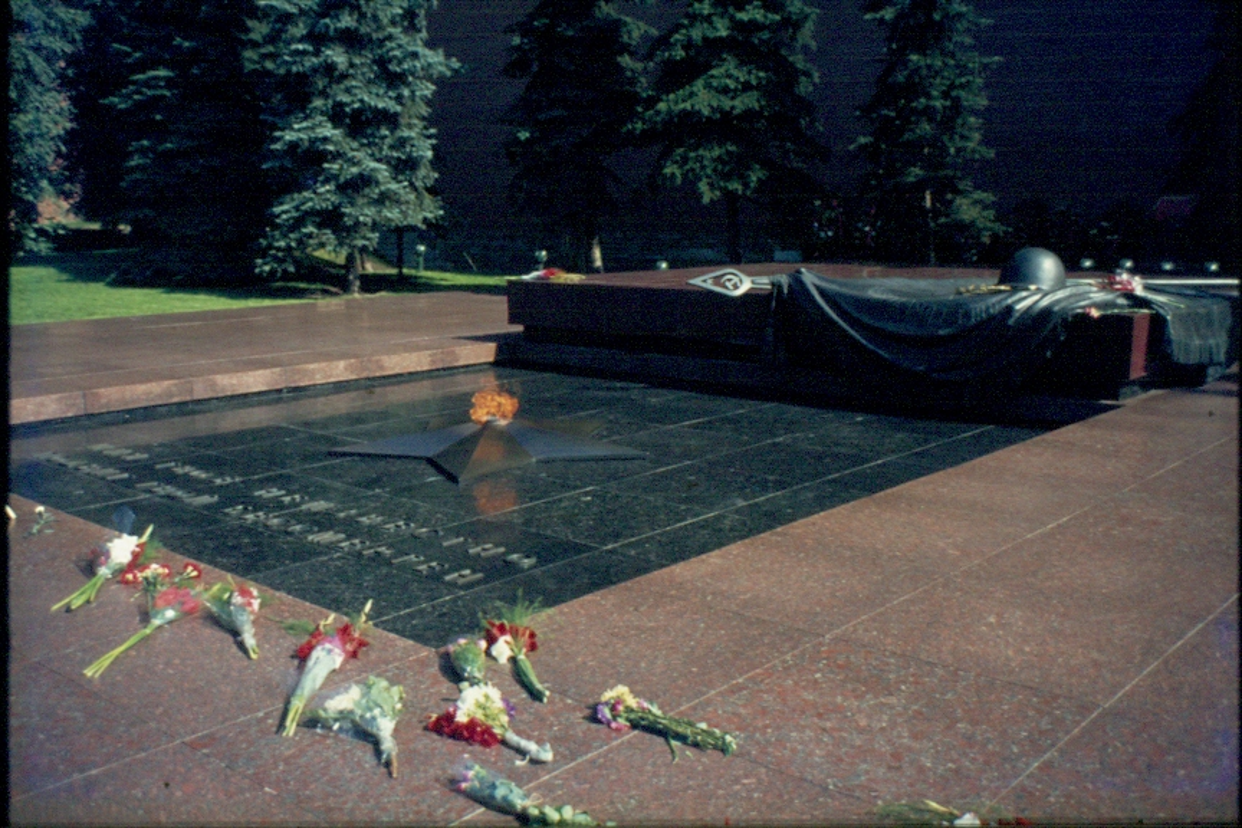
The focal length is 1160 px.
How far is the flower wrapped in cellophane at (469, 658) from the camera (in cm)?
331.4
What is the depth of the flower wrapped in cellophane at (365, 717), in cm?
303.5
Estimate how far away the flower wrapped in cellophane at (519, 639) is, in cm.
347.3
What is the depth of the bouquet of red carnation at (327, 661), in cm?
334.4
